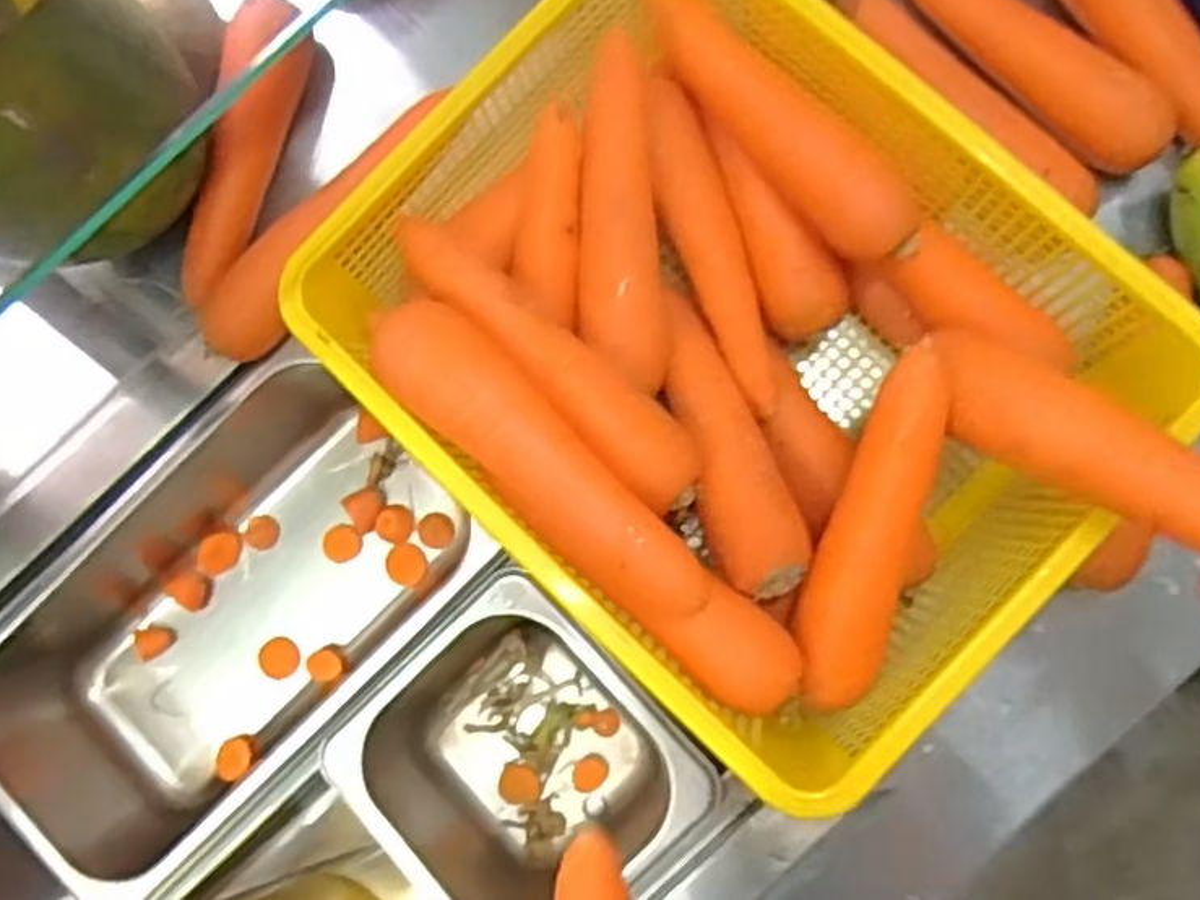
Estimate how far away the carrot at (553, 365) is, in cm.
47.1
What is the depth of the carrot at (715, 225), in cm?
50.5
